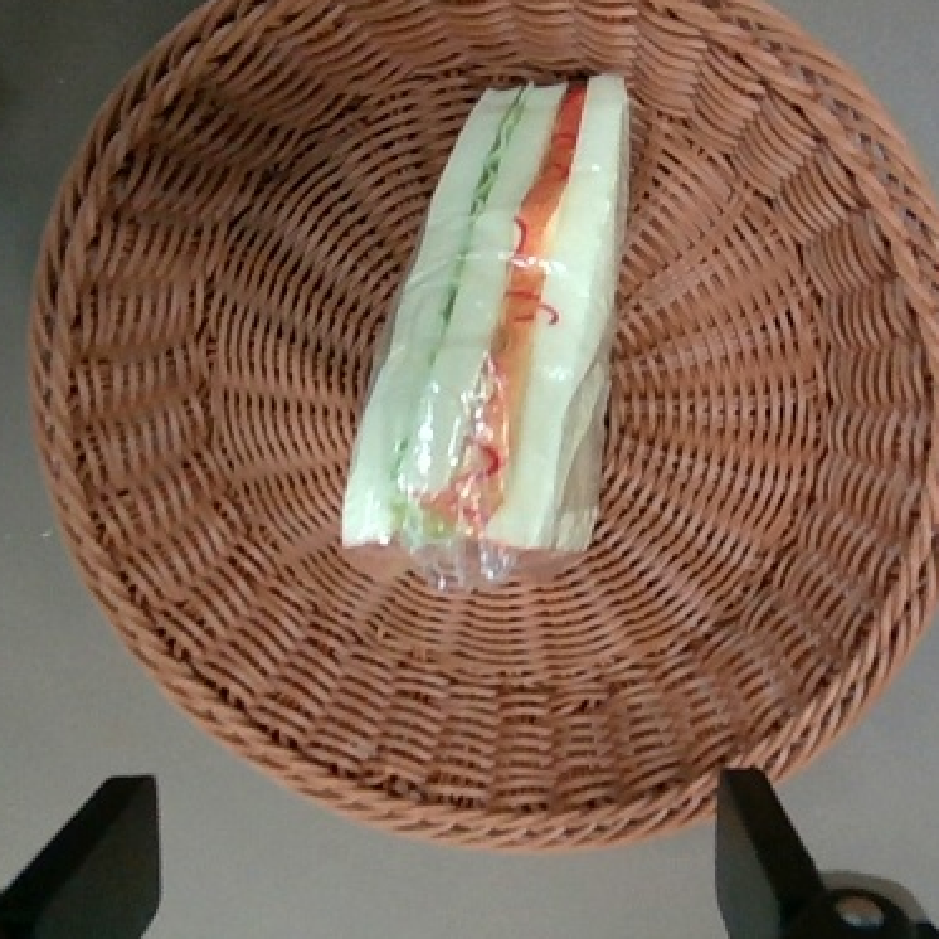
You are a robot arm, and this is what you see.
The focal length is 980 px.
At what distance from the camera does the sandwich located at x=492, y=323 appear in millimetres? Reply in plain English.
238 mm.
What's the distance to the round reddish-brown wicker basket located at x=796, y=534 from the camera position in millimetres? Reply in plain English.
The round reddish-brown wicker basket located at x=796, y=534 sits about 337 mm away.
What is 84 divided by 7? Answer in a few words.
It is 12.
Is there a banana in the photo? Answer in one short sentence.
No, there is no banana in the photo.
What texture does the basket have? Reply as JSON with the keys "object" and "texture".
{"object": "basket", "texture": "woven"}
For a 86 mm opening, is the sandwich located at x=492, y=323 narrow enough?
Yep
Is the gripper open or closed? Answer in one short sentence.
The gripper is open.
